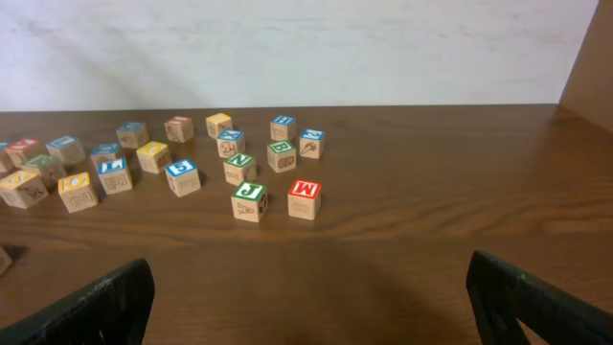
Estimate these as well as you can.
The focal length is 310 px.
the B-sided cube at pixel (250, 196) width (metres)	0.041
